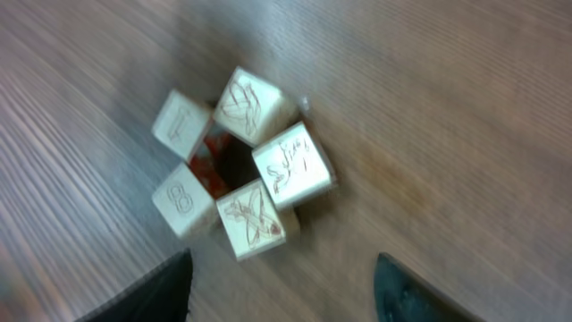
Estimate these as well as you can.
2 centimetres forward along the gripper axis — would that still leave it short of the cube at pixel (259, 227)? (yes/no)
Yes
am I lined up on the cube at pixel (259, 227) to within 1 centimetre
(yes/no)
No
